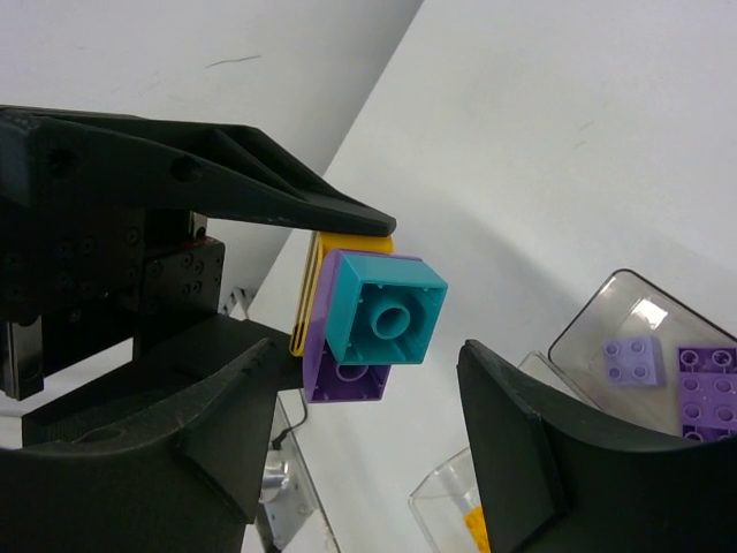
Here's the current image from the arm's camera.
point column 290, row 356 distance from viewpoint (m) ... 0.196
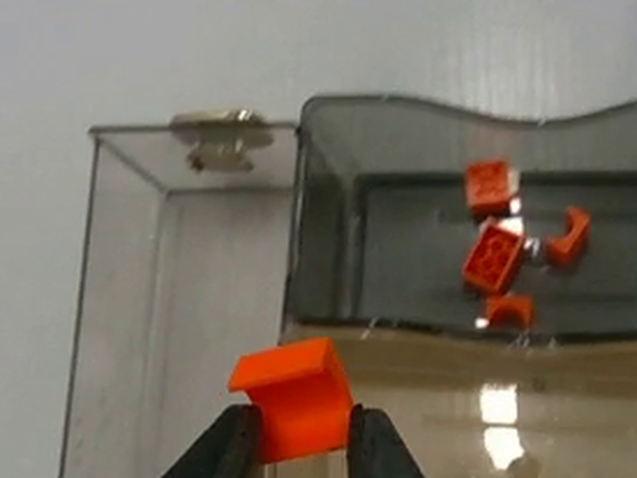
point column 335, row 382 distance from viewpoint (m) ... 0.139
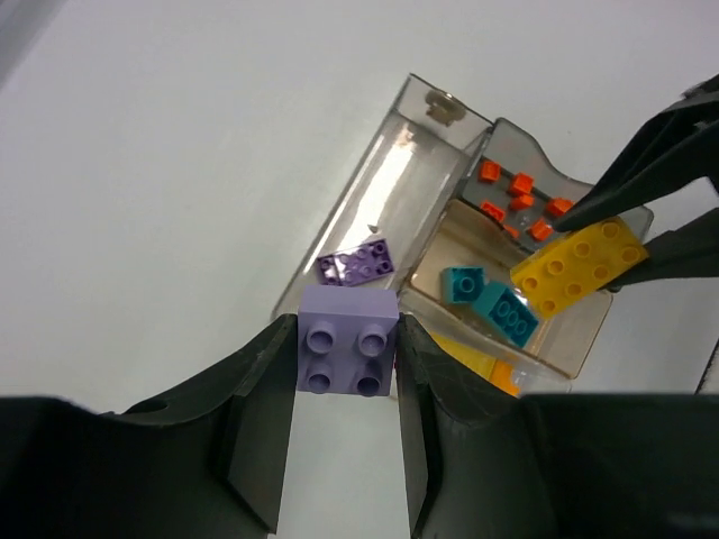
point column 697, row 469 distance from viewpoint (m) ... 0.030
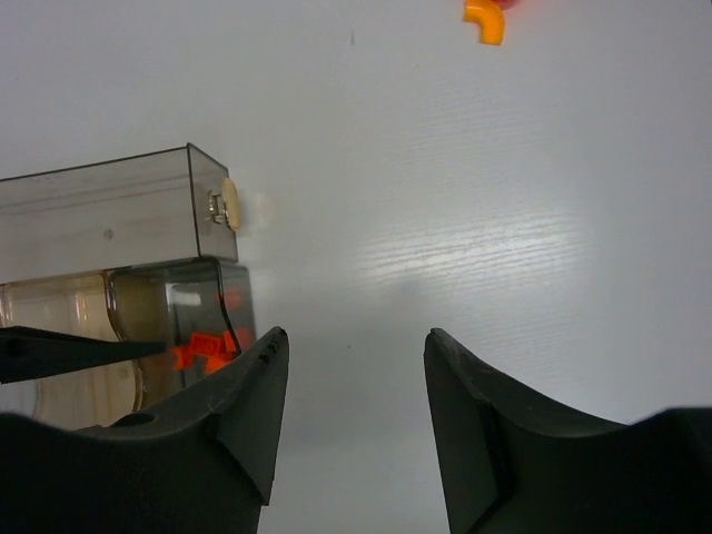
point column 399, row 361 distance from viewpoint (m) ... 0.339
